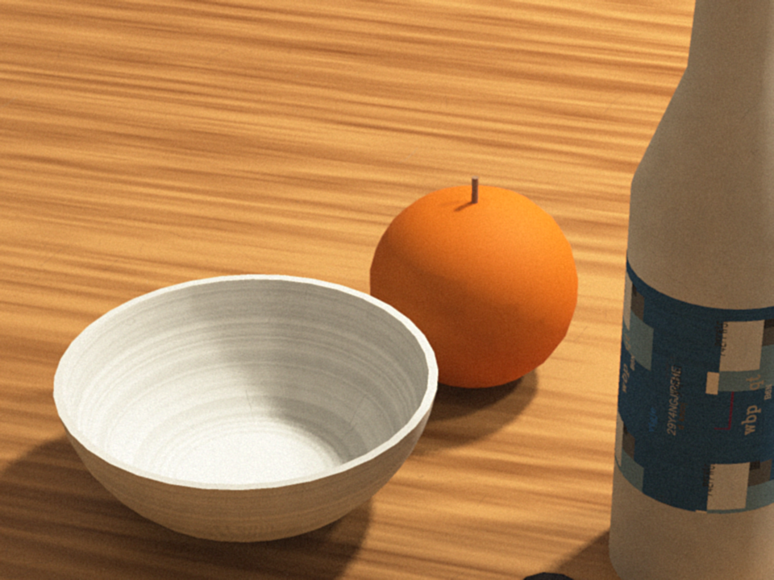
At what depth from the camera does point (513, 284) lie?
2.471ft

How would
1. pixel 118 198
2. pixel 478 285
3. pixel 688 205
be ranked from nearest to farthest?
pixel 688 205 → pixel 478 285 → pixel 118 198

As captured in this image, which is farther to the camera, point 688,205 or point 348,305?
point 348,305

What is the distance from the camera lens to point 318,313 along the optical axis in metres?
0.772

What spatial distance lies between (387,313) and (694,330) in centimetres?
15.1

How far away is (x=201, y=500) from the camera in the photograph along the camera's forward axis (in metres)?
0.671

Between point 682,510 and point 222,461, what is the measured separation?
0.563 feet

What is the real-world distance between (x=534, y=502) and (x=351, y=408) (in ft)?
0.247

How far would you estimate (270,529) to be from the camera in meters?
0.686

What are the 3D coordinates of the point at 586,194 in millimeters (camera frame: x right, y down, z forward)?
(86, -41, 920)

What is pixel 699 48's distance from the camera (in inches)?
23.90

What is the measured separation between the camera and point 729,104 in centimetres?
60.6

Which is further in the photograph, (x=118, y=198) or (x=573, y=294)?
(x=118, y=198)

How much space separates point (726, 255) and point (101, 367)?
0.788 ft

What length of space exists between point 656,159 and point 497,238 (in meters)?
0.139

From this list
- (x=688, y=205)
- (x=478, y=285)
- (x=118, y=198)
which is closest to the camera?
(x=688, y=205)

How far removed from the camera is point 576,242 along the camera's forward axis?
2.904 ft

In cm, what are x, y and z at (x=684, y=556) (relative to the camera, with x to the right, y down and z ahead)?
(9.4, 8.4, 67.6)

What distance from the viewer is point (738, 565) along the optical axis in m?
0.677

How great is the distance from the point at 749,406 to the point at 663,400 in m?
0.026

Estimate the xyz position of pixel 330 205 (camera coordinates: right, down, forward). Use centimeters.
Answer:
(-2.4, -3.6, 91.4)

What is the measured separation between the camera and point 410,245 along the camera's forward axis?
2.505 ft

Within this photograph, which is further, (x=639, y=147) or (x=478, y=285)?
(x=639, y=147)
